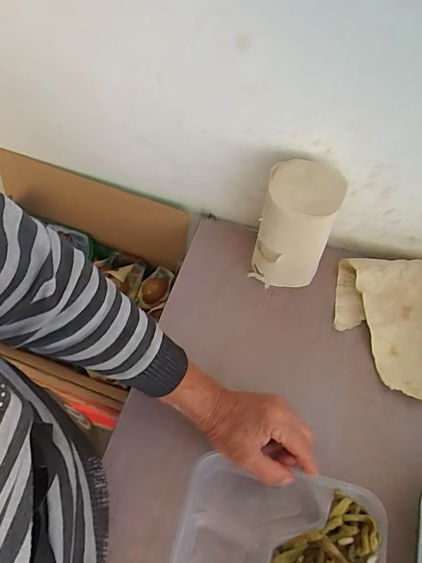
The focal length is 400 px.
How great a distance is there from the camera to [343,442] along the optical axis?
42.9cm

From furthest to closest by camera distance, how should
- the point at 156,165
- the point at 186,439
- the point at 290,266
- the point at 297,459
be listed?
the point at 156,165
the point at 290,266
the point at 186,439
the point at 297,459

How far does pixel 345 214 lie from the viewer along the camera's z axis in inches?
19.27

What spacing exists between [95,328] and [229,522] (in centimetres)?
23.0

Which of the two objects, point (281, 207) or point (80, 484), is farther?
point (281, 207)

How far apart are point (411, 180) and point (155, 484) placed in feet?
1.34

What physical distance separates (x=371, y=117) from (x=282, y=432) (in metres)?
0.30

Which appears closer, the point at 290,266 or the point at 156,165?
the point at 290,266

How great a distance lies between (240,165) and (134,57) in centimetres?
16.2

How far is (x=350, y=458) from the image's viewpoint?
421 mm

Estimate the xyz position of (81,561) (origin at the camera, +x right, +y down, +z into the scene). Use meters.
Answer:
(-0.100, 0.216, 0.299)

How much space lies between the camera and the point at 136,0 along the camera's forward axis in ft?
1.04

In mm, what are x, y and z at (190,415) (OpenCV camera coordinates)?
(-20, 132, 386)

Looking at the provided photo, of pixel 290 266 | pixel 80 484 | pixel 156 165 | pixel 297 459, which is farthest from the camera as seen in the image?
pixel 156 165

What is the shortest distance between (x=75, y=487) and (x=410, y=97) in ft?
1.42

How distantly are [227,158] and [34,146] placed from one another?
0.29 meters

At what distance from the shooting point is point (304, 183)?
406mm

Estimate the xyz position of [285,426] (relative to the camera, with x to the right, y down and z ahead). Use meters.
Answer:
(0.069, 0.134, 0.363)

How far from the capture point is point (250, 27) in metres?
0.34

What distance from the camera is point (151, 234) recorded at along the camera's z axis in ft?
2.02

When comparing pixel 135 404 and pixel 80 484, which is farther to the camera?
pixel 135 404

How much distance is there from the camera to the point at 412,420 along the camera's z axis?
0.43 meters

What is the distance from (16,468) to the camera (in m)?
0.21
